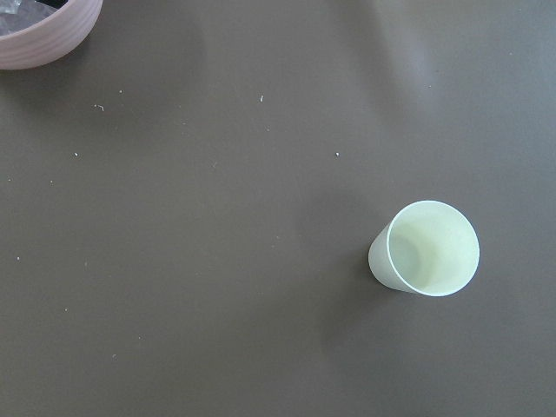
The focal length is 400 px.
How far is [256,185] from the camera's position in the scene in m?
0.41

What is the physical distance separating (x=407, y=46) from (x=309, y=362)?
0.36 m

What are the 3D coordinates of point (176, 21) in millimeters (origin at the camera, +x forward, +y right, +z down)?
(447, -112, -210)

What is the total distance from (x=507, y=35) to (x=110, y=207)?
492mm

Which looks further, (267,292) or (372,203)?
(372,203)

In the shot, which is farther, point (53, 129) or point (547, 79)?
point (547, 79)

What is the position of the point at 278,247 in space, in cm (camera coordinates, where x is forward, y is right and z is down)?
(39.3, 0.0, 3.5)

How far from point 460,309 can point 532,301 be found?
0.08 meters

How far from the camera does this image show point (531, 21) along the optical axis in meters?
0.49

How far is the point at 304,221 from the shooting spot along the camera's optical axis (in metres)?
0.40

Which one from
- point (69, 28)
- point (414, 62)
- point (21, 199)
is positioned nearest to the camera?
point (69, 28)

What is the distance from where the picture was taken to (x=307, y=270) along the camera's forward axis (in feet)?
1.28

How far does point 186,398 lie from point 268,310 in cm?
10.3

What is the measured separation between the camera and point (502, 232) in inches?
16.44

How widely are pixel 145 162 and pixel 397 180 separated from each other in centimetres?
25.8

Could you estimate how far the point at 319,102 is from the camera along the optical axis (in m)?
0.44

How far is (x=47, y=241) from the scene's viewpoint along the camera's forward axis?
1.229 feet

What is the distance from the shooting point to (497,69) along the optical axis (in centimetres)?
46.8

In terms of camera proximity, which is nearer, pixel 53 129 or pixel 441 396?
pixel 441 396

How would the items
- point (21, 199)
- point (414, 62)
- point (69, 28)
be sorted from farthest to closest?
point (414, 62) → point (21, 199) → point (69, 28)

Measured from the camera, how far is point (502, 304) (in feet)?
1.30

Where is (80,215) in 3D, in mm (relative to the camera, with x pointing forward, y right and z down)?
(384, -188, 4)

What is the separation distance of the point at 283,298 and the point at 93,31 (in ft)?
1.14
